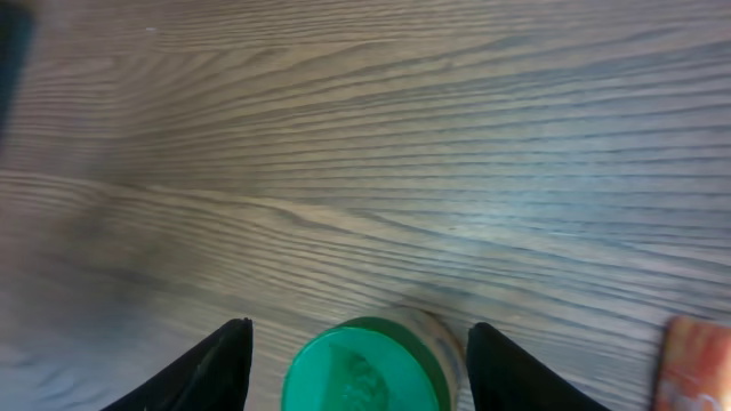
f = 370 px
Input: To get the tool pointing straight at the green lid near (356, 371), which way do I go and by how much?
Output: 2mm left and 44mm down to line up with the green lid near (356, 371).
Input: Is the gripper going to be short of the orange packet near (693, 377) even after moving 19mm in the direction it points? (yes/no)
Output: Yes
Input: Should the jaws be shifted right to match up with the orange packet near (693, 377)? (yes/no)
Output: Yes
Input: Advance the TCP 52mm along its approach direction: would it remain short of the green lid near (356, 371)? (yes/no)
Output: No
